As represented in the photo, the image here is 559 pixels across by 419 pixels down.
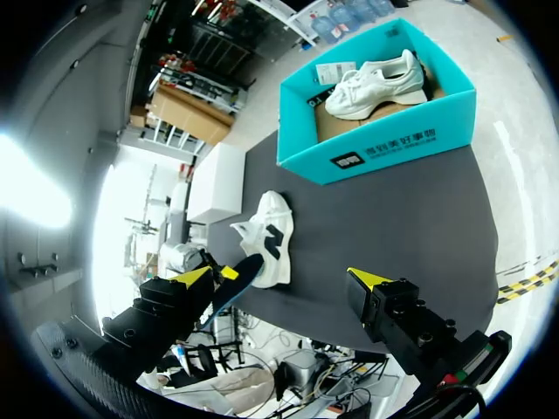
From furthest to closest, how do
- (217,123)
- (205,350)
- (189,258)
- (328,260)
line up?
(217,123)
(205,350)
(189,258)
(328,260)

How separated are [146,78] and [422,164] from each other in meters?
5.519

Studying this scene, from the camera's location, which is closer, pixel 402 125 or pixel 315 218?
pixel 402 125

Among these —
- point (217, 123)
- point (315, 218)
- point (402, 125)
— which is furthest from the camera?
point (217, 123)

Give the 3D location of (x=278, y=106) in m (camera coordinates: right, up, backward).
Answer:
(-0.022, 1.308, -2.190)

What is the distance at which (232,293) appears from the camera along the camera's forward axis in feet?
1.265

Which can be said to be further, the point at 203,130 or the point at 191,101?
the point at 203,130

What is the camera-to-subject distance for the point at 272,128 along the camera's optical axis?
7.107 feet

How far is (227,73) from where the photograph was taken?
3.657m

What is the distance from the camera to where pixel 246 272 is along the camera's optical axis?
1.451 feet

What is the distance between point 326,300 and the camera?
395 millimetres

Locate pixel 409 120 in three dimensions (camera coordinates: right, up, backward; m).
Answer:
(0.190, 0.125, -0.201)

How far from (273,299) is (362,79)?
643mm

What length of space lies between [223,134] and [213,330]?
11.028 ft

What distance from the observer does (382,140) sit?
10.32 inches

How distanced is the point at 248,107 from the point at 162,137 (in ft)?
9.824

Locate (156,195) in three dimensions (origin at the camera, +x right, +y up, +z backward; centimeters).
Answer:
(-307.5, 25.6, -388.4)

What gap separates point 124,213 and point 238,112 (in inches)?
139.14

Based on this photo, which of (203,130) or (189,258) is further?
(203,130)

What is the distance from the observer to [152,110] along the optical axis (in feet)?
8.784

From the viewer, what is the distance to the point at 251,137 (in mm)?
2526

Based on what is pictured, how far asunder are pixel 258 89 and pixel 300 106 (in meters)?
3.006

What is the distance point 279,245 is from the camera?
504 mm
